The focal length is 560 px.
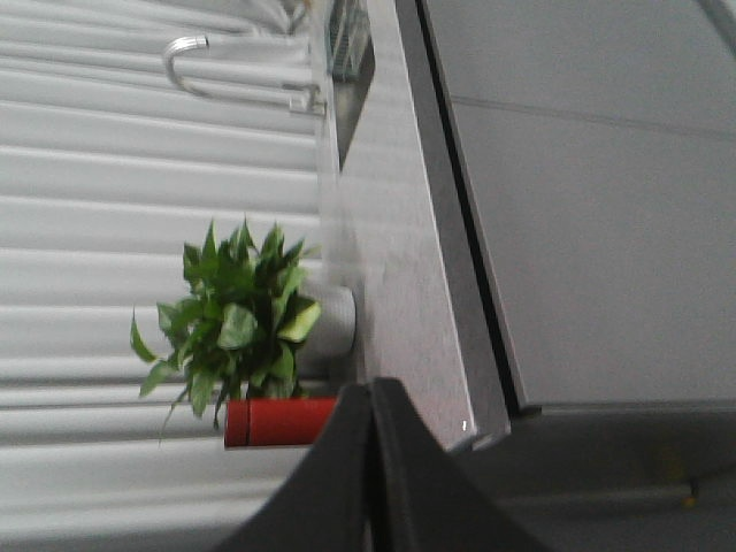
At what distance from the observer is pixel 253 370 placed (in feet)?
3.433

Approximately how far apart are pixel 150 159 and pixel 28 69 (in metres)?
0.436

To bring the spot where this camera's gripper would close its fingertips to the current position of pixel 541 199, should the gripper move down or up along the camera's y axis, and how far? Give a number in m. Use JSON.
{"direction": "up", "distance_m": 0.123}

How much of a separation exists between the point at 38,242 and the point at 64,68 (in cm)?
56.0

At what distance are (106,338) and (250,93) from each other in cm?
87.2

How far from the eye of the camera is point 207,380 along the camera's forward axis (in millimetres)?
1060

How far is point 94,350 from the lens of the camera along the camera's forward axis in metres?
1.400

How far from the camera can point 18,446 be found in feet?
4.027

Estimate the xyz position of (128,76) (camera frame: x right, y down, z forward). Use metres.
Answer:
(-0.743, -0.570, 1.727)

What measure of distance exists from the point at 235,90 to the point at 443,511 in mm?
1904

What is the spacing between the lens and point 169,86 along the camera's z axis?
5.780 feet

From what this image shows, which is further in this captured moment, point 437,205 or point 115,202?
point 115,202

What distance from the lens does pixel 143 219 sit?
1.556m

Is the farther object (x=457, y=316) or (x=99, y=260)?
(x=99, y=260)

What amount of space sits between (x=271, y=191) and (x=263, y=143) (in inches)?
6.58

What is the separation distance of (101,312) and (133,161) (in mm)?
443

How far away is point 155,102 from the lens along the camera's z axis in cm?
171.1

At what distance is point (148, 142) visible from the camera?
1651 millimetres

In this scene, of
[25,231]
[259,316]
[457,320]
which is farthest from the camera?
[25,231]

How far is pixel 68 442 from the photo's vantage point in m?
1.258

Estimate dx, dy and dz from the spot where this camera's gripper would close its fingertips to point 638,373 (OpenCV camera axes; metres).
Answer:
(0.322, 0.101, 0.571)

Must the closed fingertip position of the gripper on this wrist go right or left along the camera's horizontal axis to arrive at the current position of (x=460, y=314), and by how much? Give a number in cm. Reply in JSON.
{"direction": "right", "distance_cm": 10.6}

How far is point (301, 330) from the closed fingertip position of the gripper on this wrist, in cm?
90.3

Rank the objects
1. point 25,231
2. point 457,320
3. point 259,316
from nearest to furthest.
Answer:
1. point 457,320
2. point 259,316
3. point 25,231

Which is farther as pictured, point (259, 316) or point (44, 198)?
point (44, 198)

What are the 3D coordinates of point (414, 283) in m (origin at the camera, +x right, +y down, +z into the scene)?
(0.060, 0.028, 0.805)

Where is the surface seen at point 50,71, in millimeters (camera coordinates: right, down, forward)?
(-945, -563, 1665)
